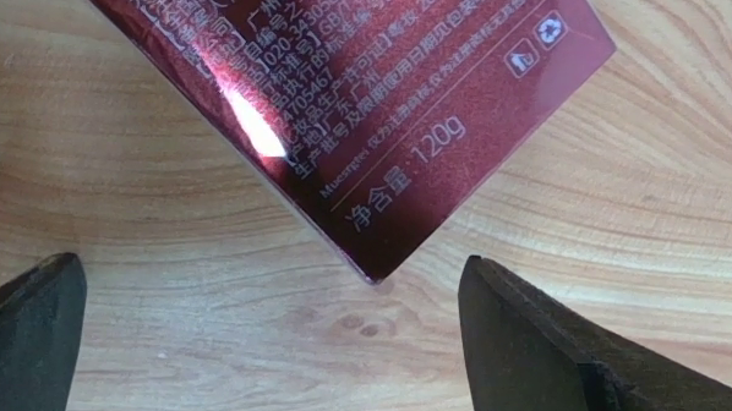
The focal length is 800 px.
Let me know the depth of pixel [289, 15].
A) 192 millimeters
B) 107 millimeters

B

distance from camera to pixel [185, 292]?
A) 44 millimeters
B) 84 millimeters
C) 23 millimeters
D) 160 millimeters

D

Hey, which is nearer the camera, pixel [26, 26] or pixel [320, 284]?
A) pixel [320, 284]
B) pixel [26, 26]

B

